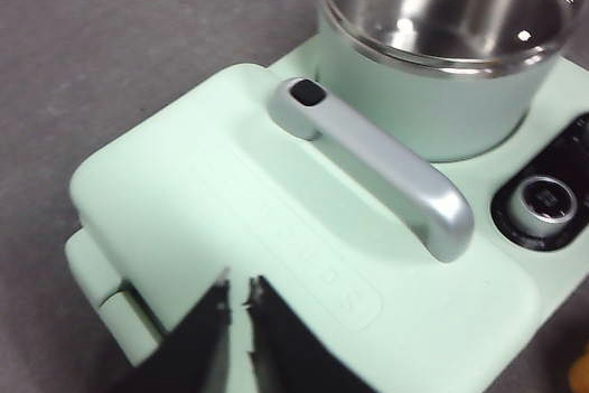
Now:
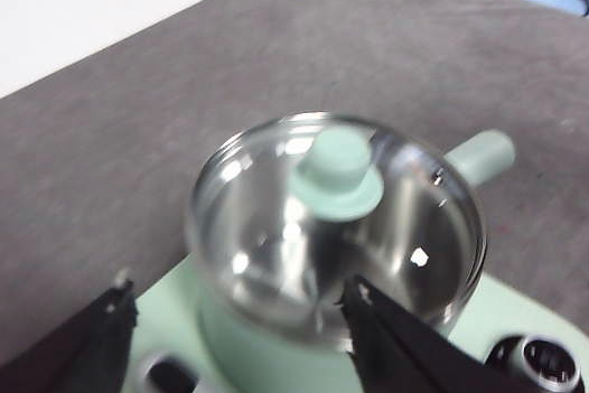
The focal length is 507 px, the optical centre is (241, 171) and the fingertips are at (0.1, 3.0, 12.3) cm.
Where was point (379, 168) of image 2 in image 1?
out of view
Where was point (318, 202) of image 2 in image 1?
out of view
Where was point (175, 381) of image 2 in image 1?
[309, 93]
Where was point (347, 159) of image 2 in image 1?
out of view
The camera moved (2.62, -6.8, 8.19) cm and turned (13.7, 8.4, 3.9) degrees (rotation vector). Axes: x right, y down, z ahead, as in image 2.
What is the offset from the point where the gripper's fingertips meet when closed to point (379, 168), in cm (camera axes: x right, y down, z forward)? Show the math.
In image 1: out of view, so can't triangulate
Depth by eye ≈ 30.1 cm
Right of the camera = (x − centre x) × depth ÷ focal length = (379 − 241) × 30.1 ÷ 507 = 8.2 cm
Down from the camera = (y − centre y) × depth ÷ focal length = (168 − 171) × 30.1 ÷ 507 = -0.2 cm
From the fingertips = (right, down, depth) − fingertips = (8.2, -0.2, 30.1) − (0.1, 3.0, 12.3) = (8.1, -3.2, 17.8) cm
If I closed now, would that point be between the fingertips? no
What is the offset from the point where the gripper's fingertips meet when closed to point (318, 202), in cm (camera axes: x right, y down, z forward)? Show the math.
In image 1: out of view, so can't triangulate
Depth by eye ≈ 25.7 cm
Right of the camera = (x − centre x) × depth ÷ focal length = (318 − 241) × 25.7 ÷ 507 = 3.9 cm
Down from the camera = (y − centre y) × depth ÷ focal length = (202 − 171) × 25.7 ÷ 507 = 1.6 cm
From the fingertips = (right, down, depth) − fingertips = (3.9, 1.6, 25.7) − (0.1, 3.0, 12.3) = (3.8, -1.4, 13.4) cm
If I closed now, would that point be between the fingertips? no
